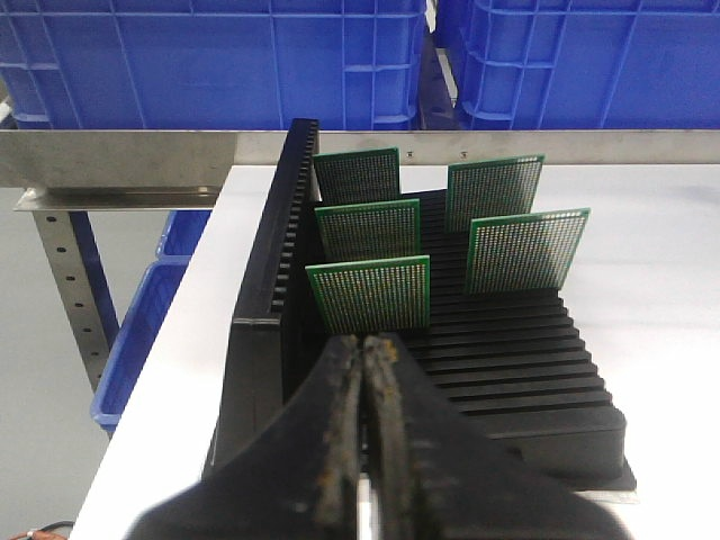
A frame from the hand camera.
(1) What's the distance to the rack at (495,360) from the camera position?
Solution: About 11.8 inches
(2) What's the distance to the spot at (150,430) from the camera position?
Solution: About 11.6 inches
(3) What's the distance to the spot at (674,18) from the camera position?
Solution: About 20.0 inches
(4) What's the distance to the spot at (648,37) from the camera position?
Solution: About 20.5 inches
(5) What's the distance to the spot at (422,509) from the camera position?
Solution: About 2.5 inches
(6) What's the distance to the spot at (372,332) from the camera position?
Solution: About 12.7 inches
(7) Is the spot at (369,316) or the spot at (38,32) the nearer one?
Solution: The spot at (369,316)
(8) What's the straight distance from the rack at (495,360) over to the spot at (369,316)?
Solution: About 2.8 inches
